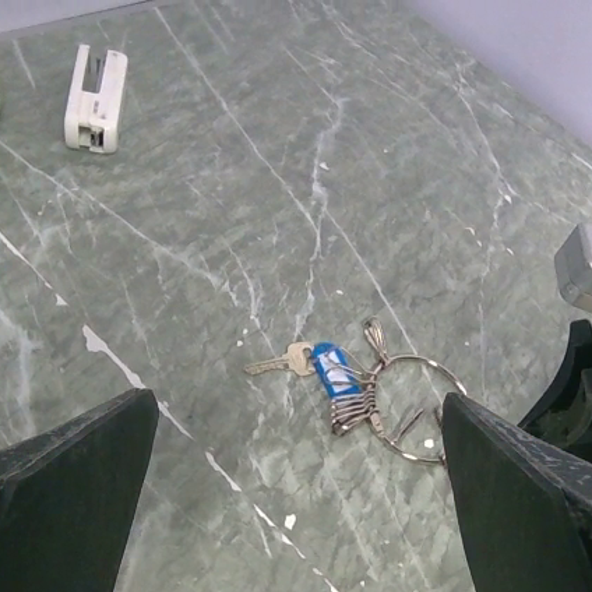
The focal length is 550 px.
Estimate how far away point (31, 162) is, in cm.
39.8
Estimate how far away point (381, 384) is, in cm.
38.5
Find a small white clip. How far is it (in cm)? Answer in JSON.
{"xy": [98, 80], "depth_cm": 43.2}
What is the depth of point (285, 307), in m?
0.396
